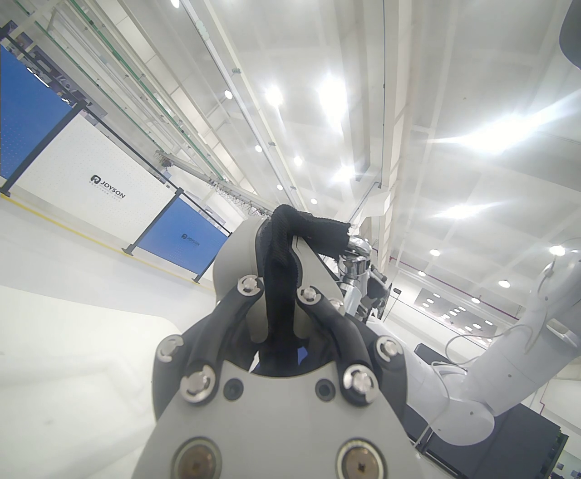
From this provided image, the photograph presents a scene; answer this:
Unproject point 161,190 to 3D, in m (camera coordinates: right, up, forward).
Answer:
(-1.631, 0.668, 2.898)

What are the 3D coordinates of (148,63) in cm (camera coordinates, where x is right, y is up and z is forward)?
(-291.1, 384.0, 443.8)

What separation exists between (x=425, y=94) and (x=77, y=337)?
390.9 centimetres

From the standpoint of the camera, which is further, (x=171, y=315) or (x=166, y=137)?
(x=166, y=137)

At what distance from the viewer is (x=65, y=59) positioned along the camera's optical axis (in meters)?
3.669

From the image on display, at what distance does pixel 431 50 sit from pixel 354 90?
108.7 cm

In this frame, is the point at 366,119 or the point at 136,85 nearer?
the point at 366,119

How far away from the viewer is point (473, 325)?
548.5cm

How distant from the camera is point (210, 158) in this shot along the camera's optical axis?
6152mm

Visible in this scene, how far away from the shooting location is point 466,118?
2.655 m

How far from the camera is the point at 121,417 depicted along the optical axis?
30.4 centimetres

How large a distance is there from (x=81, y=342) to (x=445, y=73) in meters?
3.815

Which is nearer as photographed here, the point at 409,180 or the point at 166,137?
the point at 409,180

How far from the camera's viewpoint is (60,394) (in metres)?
0.272

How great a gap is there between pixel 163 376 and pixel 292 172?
18.195 ft

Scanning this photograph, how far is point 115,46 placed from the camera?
3.979 metres

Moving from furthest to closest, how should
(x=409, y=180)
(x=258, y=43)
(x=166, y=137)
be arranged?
(x=166, y=137) → (x=409, y=180) → (x=258, y=43)

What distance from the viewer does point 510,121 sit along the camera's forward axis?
235.4 cm

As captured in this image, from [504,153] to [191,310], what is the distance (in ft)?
15.203

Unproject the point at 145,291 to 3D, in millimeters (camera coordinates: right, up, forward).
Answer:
(-1535, -584, 2396)

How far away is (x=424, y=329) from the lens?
5.779 metres

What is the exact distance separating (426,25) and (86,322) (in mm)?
3704

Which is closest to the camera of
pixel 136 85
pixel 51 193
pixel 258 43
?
pixel 51 193
